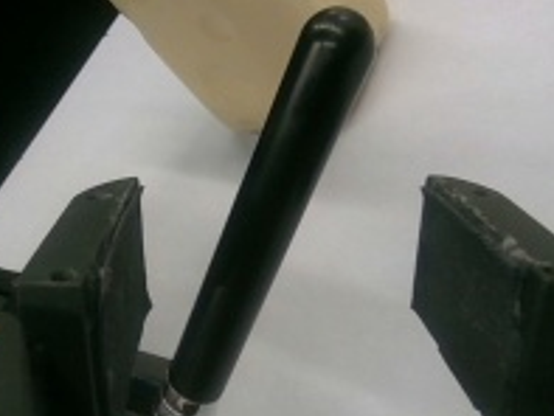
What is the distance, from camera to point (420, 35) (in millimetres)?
306

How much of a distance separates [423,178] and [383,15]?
0.096m

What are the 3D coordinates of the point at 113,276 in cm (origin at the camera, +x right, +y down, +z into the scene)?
(-2.3, 1.0, 8.4)

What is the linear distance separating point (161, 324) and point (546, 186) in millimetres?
175

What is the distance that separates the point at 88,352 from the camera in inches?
2.92

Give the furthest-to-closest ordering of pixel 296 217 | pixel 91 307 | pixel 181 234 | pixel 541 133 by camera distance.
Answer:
1. pixel 181 234
2. pixel 541 133
3. pixel 296 217
4. pixel 91 307

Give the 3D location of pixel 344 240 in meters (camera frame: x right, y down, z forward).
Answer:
(0.028, 0.014, 0.259)

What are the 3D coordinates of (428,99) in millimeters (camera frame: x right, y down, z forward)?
(67, -48, 279)

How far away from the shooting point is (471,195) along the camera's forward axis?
0.101 meters

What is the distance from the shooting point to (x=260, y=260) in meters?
0.105

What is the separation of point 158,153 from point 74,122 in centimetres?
11.8

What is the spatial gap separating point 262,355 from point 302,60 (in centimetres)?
17.3

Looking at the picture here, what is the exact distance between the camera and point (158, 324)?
0.287 m

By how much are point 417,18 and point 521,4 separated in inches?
1.96

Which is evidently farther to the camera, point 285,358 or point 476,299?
point 285,358

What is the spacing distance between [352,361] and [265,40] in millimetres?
132

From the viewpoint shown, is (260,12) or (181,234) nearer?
(260,12)

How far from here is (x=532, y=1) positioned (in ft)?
0.921

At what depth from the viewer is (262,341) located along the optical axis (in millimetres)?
251

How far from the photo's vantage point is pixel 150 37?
0.276 m

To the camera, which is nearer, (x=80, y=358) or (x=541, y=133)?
(x=80, y=358)

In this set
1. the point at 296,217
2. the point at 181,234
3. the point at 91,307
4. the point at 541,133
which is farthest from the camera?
the point at 181,234

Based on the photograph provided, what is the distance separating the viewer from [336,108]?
0.096 metres
